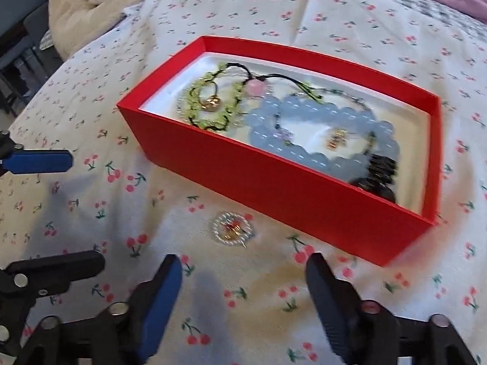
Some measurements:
[INFO] the small round pearl brooch span across: 26 mm
[INFO] closest to lens, the small round pearl brooch or the red box: the red box
